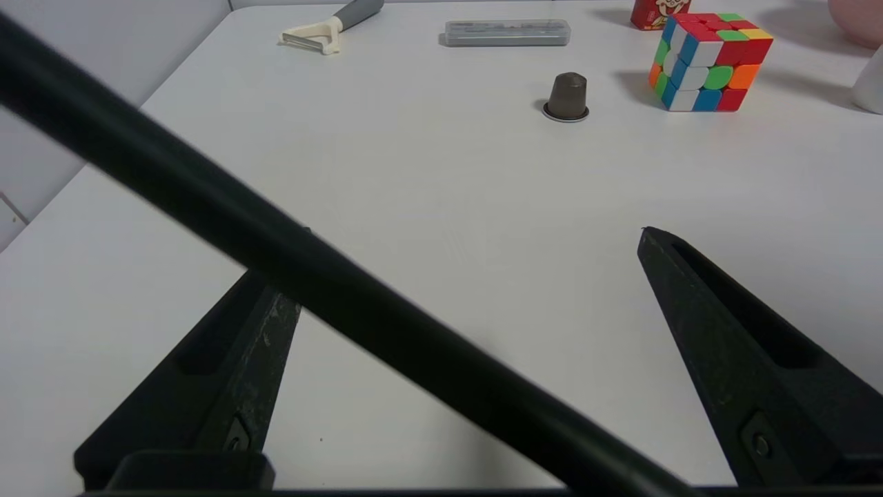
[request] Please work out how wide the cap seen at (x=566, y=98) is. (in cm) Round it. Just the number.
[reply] 3
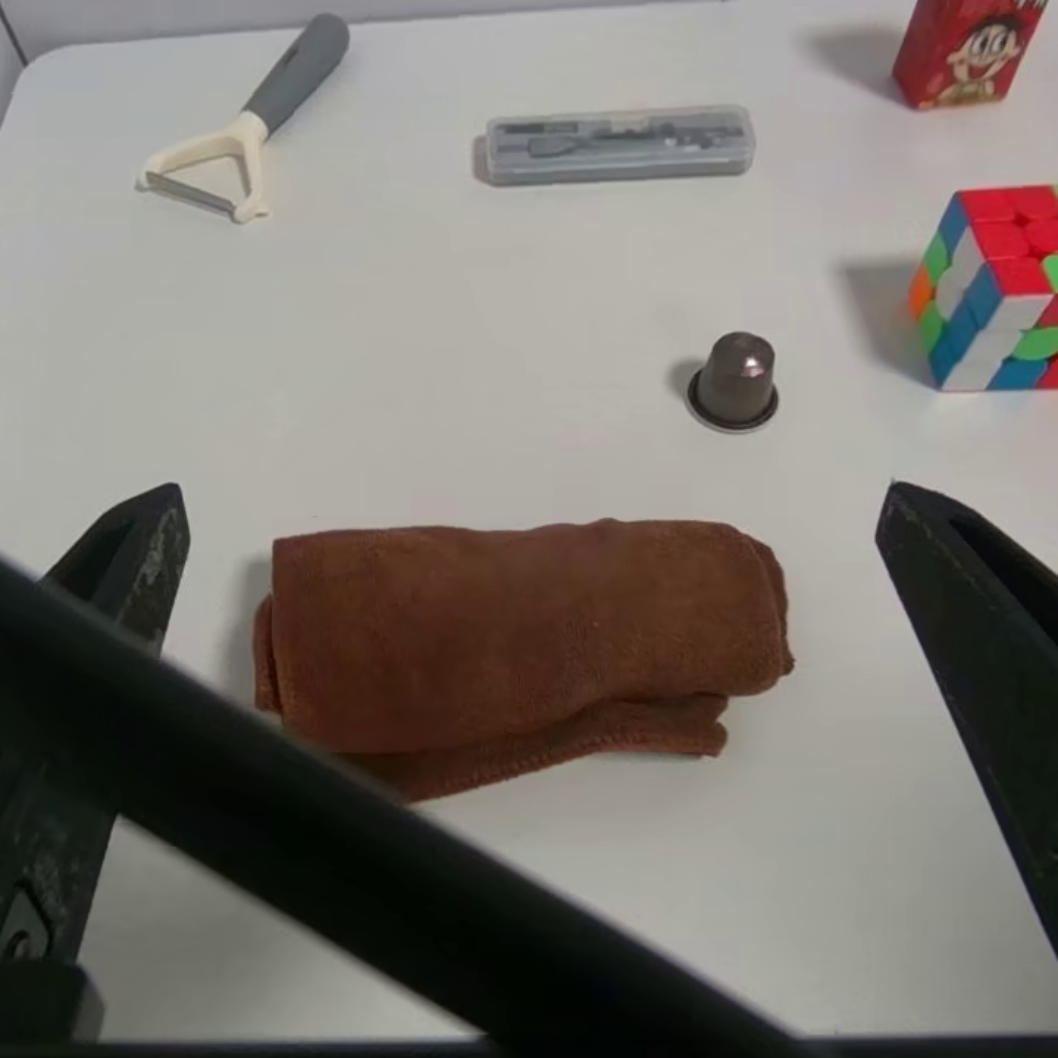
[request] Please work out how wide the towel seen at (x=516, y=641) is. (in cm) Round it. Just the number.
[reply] 8
